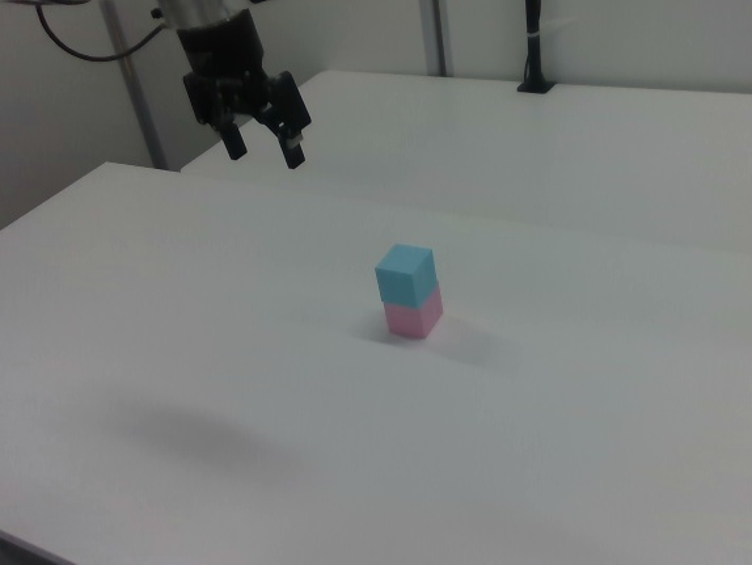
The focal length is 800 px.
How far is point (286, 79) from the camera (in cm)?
79.7
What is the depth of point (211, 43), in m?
0.771
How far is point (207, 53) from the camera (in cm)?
77.7
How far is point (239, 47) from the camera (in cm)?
78.3
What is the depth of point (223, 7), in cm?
75.4
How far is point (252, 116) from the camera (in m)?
0.825
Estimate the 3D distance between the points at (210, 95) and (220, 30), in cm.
12.3
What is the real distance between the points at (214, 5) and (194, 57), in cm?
6.1
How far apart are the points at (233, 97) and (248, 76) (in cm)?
3.0
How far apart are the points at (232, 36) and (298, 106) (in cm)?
9.3
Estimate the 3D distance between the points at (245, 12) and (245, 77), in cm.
6.6
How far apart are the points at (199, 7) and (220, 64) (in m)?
0.060
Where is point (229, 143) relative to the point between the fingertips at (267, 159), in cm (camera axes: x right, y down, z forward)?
-4.4, -1.9, 0.9
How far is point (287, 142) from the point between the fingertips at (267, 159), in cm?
6.0
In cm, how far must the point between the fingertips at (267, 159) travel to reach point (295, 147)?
6.1
